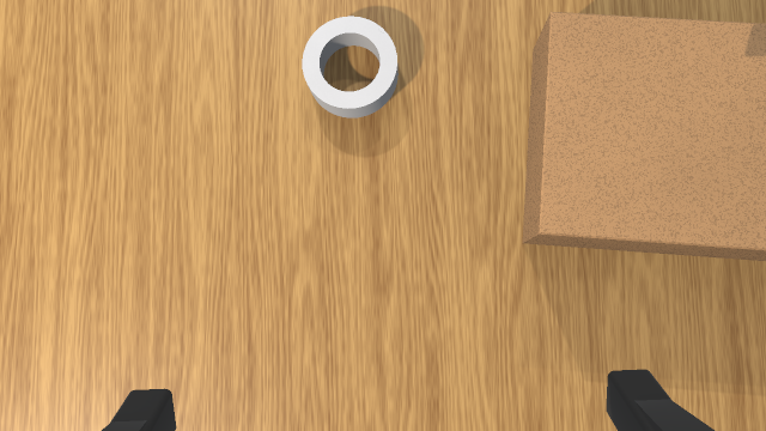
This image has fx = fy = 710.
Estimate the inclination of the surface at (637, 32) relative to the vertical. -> 90°
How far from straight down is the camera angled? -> 7°
